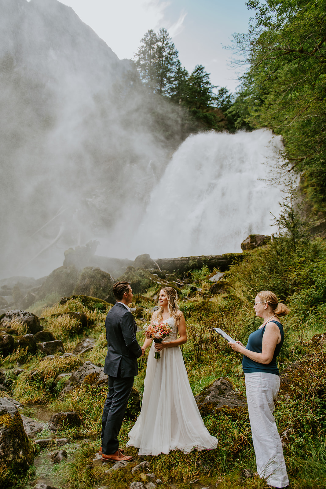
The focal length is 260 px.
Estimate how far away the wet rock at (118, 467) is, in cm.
276.6
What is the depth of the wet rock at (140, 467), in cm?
277.7
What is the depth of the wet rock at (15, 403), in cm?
422.7
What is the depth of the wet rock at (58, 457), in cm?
286.7
